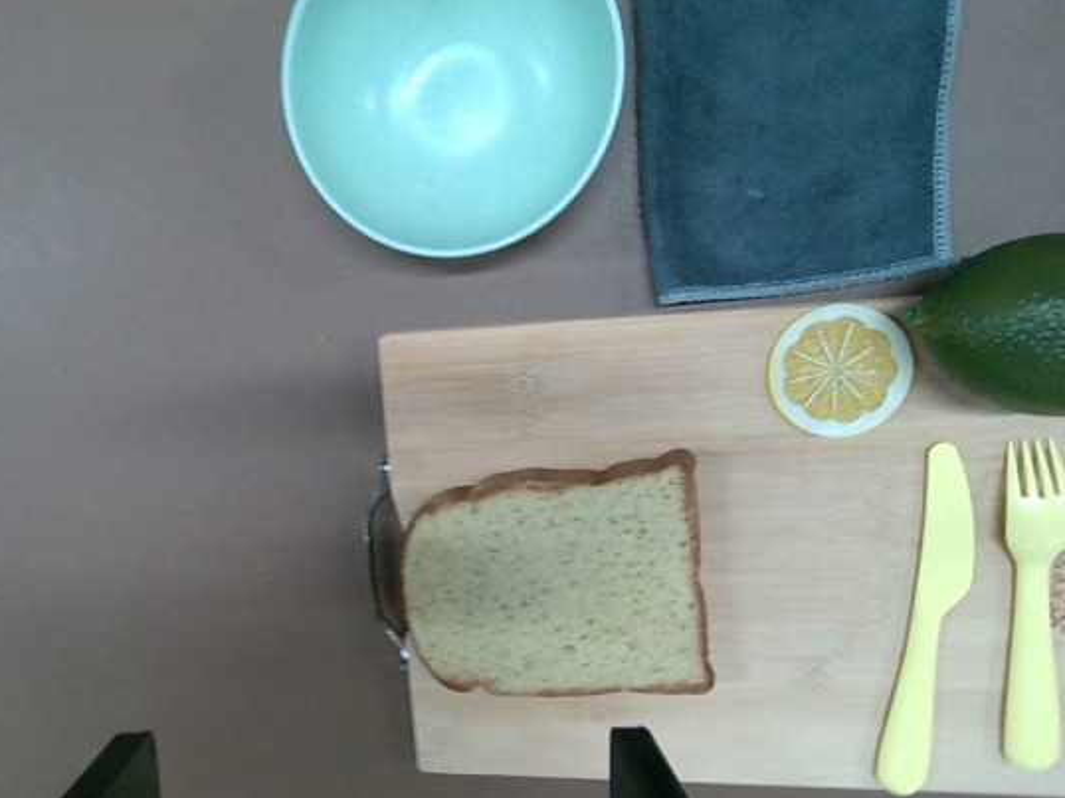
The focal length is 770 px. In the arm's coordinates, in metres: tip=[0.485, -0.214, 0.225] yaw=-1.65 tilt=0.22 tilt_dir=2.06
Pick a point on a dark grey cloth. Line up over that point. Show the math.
Dark grey cloth: pixel (794, 99)
Going straight down, the gripper lands at: (489, 489)
Offset right in the image ≈ 0.124 m
Offset up in the image ≈ 0.167 m
Image right, in the arm's axes = (cos(yaw), sin(yaw)) = (cos(-1.65), sin(-1.65)) = (-0.079, -0.997)
Image up, in the arm's axes = (-sin(yaw), cos(yaw)) = (0.997, -0.079)
Move = offset right × image right + offset up × image up = 0.124 × (-0.079, -0.997) + 0.167 × (0.997, -0.079) = (0.157, -0.137) m
New position = tip + move = (0.485, -0.214) + (0.157, -0.137) = (0.642, -0.351) m
Length of the move = √(0.157² + (-0.137)²) = 0.208 m
Lined up to begin with (within 0.02 m)? 0.208 ≥ 0.02, so no
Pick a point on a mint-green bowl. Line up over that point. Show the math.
Mint-green bowl: pixel (452, 109)
Going straight down, the gripper lands at: (489, 489)
Offset right in the image ≈ -0.019 m
Offset up in the image ≈ 0.168 m
Image right, in the arm's axes = (cos(yaw), sin(yaw)) = (cos(-1.65), sin(-1.65)) = (-0.079, -0.997)
Image up, in the arm's axes = (-sin(yaw), cos(yaw)) = (0.997, -0.079)
Move = offset right × image right + offset up × image up = -0.019 × (-0.079, -0.997) + 0.168 × (0.997, -0.079) = (0.169, 0.006) m
New position = tip + move = (0.485, -0.214) + (0.169, 0.006) = (0.654, -0.208) m
Length of the move = √(0.169² + 0.006²) = 0.169 m
Lined up to begin with (within 0.02 m)? 0.169 ≥ 0.02, so no
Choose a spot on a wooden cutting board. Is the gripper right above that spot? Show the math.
Wooden cutting board: pixel (808, 517)
Going straight down, the gripper lands at: (489, 489)
Offset right in the image ≈ 0.146 m
Offset up in the image ≈ -0.014 m
Image right, in the arm's axes = (cos(yaw), sin(yaw)) = (cos(-1.65), sin(-1.65)) = (-0.079, -0.997)
Image up, in the arm's axes = (-sin(yaw), cos(yaw)) = (0.997, -0.079)
Move = offset right × image right + offset up × image up = 0.146 × (-0.079, -0.997) + (-0.014) × (0.997, -0.079) = (-0.025, -0.144) m
New position = tip + move = (0.485, -0.214) + (-0.025, -0.144) = (0.460, -0.358) m
Length of the move = √((-0.025)² + (-0.144)²) = 0.146 m
Lined up (within 0.02 m)? 0.146 ≥ 0.02, so no
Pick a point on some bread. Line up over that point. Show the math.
Bread: pixel (547, 581)
Going straight down, the gripper lands at: (489, 489)
Offset right in the image ≈ 0.028 m
Offset up in the image ≈ -0.045 m
Image right, in the arm's axes = (cos(yaw), sin(yaw)) = (cos(-1.65), sin(-1.65)) = (-0.079, -0.997)
Image up, in the arm's axes = (-sin(yaw), cos(yaw)) = (0.997, -0.079)
Move = offset right × image right + offset up × image up = 0.028 × (-0.079, -0.997) + (-0.045) × (0.997, -0.079) = (-0.047, -0.024) m
New position = tip + move = (0.485, -0.214) + (-0.047, -0.024) = (0.438, -0.238) m
Length of the move = √((-0.047)² + (-0.024)²) = 0.053 m
Lined up to begin with (within 0.02 m)? 0.053 ≥ 0.02, so no
